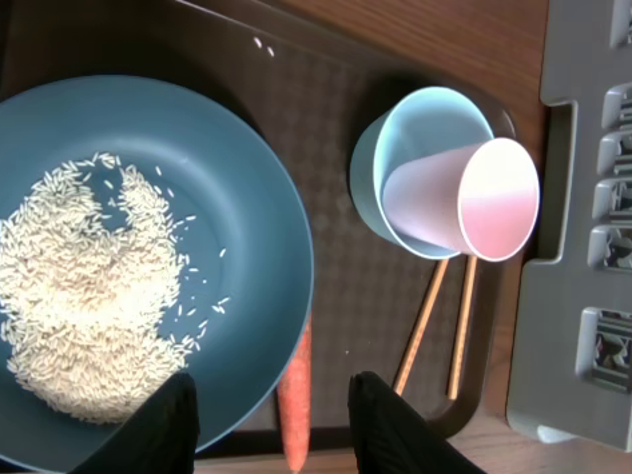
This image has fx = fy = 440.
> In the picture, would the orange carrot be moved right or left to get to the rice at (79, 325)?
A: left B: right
A
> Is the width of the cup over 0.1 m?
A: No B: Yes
A
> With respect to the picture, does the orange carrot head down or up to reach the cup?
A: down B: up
B
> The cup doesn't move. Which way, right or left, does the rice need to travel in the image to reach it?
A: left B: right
B
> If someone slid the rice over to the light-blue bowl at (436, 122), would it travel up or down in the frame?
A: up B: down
A
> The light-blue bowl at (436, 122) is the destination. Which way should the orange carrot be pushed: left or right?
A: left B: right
B
